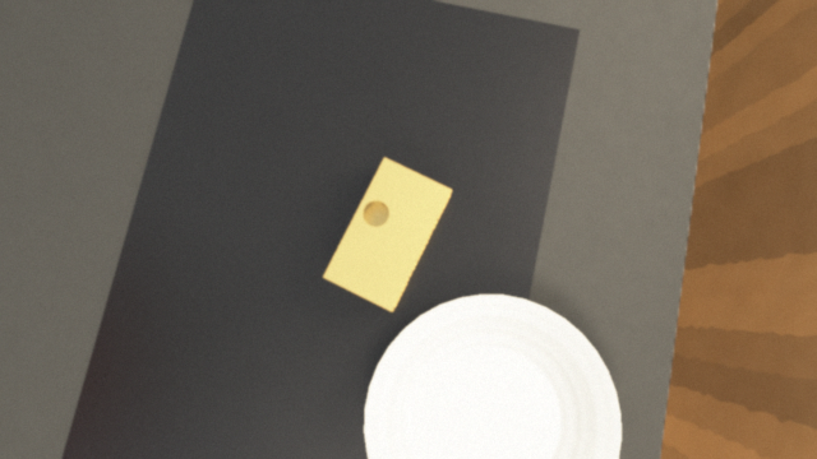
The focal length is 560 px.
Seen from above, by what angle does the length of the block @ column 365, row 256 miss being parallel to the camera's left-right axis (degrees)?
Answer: 64
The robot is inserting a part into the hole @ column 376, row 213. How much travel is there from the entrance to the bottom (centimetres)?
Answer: 2.0
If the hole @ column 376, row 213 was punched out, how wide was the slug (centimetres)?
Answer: 2.5
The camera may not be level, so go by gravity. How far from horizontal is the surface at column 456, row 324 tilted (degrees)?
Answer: 26
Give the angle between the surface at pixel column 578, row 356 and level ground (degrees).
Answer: 27
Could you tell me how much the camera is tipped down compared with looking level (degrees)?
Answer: 82
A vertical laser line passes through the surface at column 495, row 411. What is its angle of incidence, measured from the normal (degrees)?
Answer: 0
